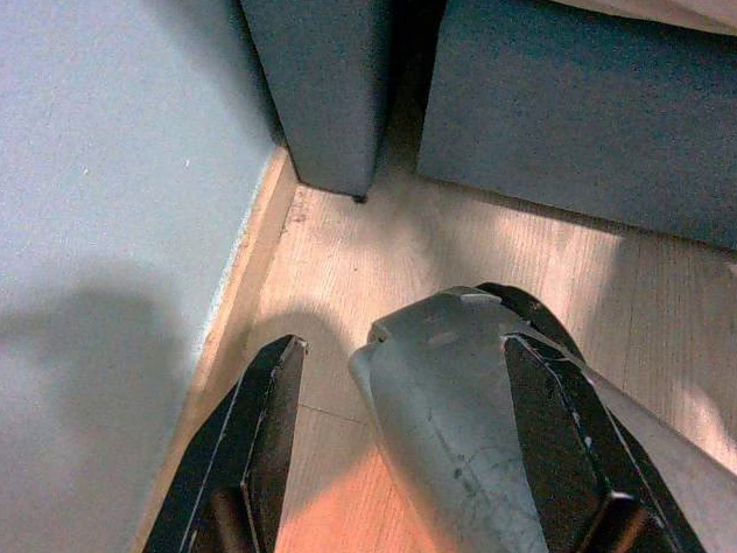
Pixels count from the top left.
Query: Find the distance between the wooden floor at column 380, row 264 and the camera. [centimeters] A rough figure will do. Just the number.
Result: 54
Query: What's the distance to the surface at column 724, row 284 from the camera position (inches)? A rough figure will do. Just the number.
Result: 21
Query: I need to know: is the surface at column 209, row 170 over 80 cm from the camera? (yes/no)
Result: no
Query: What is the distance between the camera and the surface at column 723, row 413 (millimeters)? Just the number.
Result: 488
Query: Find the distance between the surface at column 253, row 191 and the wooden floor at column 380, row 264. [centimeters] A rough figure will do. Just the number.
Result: 16
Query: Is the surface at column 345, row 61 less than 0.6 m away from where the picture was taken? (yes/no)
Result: yes
